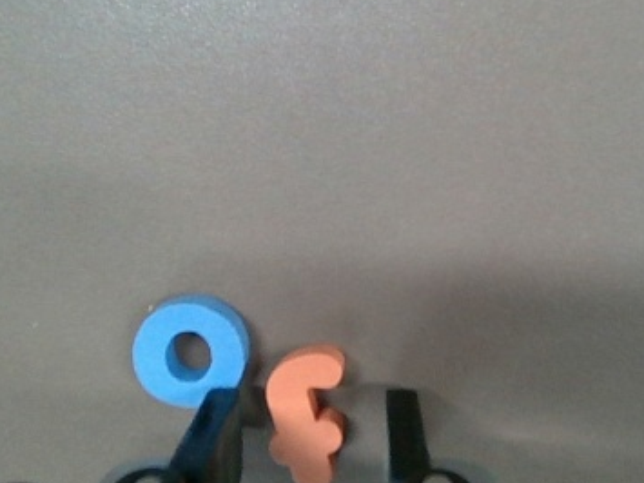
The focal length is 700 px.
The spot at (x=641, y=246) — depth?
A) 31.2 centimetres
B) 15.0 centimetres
B
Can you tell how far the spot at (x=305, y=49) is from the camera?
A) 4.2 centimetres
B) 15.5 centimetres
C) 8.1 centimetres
B
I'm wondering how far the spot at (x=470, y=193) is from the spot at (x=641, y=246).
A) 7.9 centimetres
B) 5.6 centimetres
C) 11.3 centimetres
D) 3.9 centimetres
D
